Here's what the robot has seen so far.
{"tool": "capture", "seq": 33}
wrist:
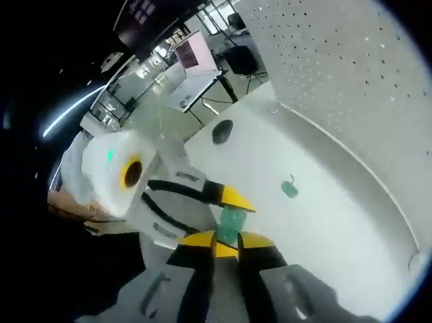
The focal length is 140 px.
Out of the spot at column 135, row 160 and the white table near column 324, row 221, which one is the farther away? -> The white table near column 324, row 221 is the farther one.
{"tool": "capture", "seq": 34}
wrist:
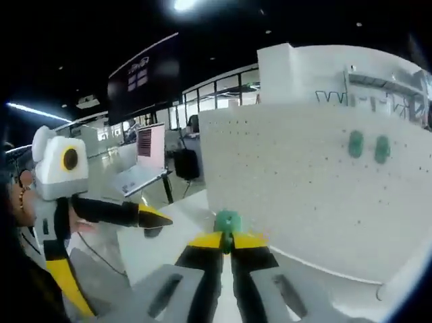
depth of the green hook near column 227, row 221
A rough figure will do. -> Estimated at 5 in.
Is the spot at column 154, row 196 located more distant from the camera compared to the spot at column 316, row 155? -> yep
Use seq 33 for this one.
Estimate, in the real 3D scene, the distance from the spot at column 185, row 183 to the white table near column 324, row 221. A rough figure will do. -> Estimated: 11 in.
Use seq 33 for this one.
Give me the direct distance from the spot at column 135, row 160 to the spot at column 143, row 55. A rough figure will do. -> About 249 in.
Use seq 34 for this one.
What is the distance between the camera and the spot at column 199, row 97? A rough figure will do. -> That's 202 in.
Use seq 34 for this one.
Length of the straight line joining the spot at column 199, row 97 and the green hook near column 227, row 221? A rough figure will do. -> My estimate is 228 in.
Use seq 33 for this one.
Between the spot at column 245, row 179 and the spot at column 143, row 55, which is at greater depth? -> The spot at column 143, row 55 is farther.
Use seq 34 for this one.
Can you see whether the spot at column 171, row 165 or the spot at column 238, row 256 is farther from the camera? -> I think the spot at column 171, row 165.
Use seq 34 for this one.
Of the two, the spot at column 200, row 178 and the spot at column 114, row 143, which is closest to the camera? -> Should be the spot at column 200, row 178.
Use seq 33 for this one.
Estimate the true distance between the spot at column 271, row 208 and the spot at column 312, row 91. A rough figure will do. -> 11 in
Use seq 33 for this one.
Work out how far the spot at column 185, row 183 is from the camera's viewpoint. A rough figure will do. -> Roughly 6 in from the viewpoint.
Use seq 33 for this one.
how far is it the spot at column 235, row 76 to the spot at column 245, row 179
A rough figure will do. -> About 109 in apart.
